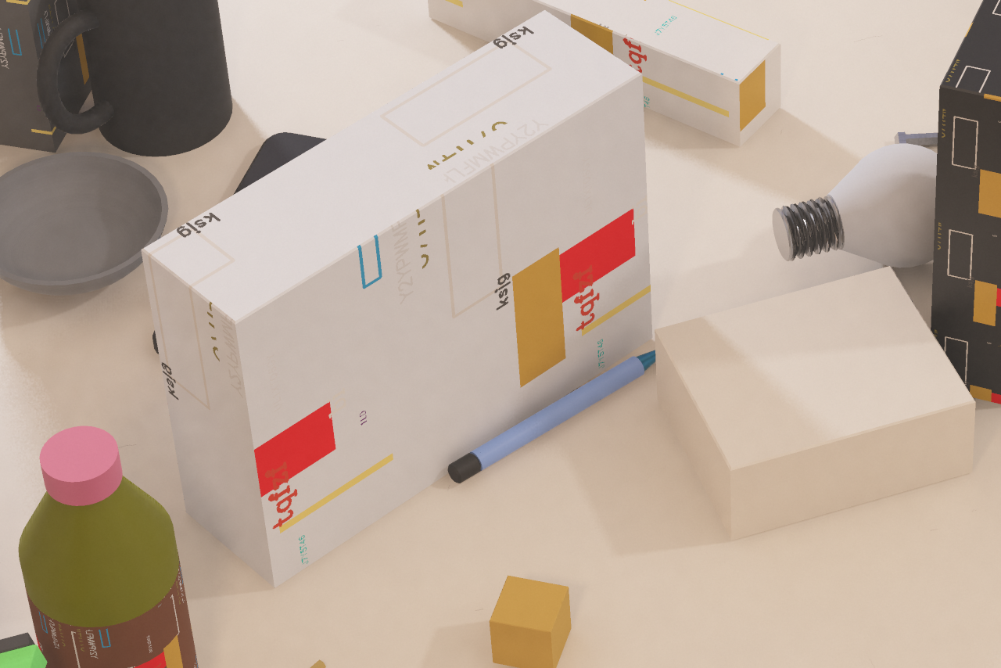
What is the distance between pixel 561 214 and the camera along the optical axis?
1.50 meters

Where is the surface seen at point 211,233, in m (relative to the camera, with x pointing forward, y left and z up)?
(1.432, 0.118, 0.041)

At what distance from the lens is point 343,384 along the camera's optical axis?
1.46m

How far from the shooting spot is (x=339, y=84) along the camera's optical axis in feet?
5.72

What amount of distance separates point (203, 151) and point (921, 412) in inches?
16.14

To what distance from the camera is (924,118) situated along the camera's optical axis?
1.70 meters

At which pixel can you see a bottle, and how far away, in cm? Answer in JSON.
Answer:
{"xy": [102, 564], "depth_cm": 134.7}

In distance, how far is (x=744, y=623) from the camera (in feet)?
4.82

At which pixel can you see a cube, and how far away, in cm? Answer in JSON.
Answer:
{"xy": [530, 623], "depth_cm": 144.2}

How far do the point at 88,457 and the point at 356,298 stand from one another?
0.15 meters

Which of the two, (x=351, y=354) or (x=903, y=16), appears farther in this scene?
(x=903, y=16)

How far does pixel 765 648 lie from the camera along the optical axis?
57.47 inches

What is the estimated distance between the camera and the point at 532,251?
150.3 centimetres

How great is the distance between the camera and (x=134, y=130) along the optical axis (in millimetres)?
1703

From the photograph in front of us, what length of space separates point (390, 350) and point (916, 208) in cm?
26.7

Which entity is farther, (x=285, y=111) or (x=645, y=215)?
(x=285, y=111)

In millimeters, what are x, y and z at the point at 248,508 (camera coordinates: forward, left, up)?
(1478, 106, -73)

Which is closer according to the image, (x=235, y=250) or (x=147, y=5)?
(x=235, y=250)

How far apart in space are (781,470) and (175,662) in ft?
0.90
